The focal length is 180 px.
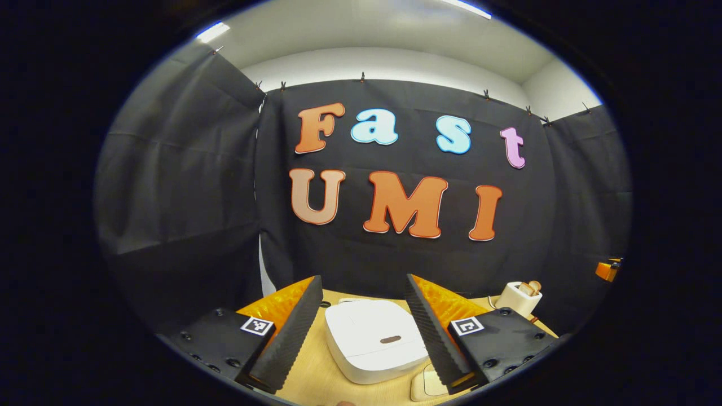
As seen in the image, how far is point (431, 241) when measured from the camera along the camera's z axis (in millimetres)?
789

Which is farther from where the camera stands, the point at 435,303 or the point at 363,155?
the point at 363,155

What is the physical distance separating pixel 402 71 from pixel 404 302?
1.471 metres

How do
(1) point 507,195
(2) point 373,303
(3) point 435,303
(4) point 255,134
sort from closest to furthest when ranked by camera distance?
(3) point 435,303 → (2) point 373,303 → (1) point 507,195 → (4) point 255,134

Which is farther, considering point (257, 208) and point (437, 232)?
point (257, 208)

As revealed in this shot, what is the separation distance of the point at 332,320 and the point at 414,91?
1.168 metres

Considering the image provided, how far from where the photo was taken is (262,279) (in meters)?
0.987

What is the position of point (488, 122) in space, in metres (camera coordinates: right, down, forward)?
(0.706, -0.519, 0.709)

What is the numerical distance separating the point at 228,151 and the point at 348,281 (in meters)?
0.998

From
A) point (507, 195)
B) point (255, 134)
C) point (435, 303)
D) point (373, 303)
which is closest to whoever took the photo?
point (435, 303)

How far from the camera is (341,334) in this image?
0.983 ft

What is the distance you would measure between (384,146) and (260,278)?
1.173 m

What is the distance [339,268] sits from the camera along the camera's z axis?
0.897 m

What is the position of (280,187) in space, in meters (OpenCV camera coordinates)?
(-0.470, -0.114, 0.972)

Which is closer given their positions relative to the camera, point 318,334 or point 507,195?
point 318,334

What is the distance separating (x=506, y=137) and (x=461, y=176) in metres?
0.444

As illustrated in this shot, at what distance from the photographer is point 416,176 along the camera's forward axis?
2.579 ft

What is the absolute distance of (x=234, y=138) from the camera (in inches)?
28.84

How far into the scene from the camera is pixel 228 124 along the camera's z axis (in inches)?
25.99

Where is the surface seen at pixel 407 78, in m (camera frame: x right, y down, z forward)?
(0.272, -0.836, 0.782)

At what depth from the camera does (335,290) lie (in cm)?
91.5

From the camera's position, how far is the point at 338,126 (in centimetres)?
84.9

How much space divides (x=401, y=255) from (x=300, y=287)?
76.8cm
